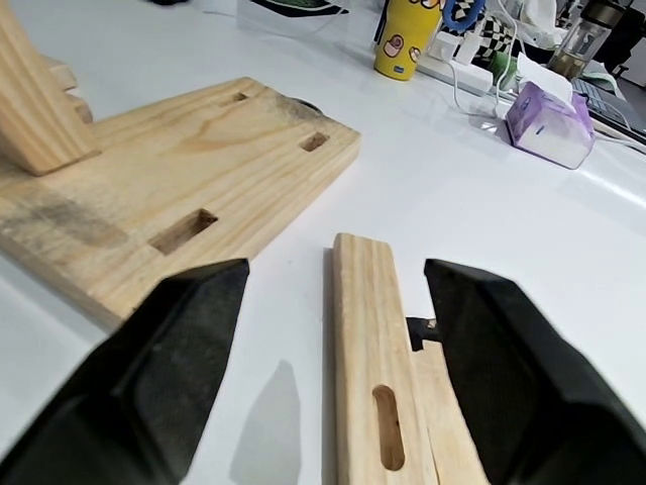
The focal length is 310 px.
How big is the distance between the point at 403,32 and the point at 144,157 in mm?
444

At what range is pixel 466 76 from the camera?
55.1 centimetres

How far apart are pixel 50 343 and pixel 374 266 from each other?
15.7 cm

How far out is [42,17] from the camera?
332 millimetres

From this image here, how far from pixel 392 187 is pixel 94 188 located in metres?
0.218

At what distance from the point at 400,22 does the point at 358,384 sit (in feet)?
1.696

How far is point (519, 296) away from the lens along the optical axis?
7.0cm

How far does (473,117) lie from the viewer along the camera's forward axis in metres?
0.474

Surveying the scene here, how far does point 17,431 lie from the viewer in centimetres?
10.7

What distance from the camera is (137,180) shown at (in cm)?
17.1

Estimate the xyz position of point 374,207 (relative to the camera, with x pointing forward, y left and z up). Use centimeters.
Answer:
(25.3, -3.8, 4.0)

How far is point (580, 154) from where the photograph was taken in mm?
411

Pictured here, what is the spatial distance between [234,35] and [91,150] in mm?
372

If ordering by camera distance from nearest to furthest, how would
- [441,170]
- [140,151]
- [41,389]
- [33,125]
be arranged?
[41,389]
[33,125]
[140,151]
[441,170]

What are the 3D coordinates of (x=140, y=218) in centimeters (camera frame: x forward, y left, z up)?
(15.5, 9.5, 1.9)

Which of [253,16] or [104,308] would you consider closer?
[104,308]

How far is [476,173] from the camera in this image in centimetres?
34.5

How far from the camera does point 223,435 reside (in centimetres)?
12.4

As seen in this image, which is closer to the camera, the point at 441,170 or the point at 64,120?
the point at 64,120

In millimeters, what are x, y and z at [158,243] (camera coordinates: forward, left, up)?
(151, 84, 6)

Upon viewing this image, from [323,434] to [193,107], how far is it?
241 mm

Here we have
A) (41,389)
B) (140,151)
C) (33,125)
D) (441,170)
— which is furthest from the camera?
(441,170)

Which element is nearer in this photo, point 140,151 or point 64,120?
point 64,120
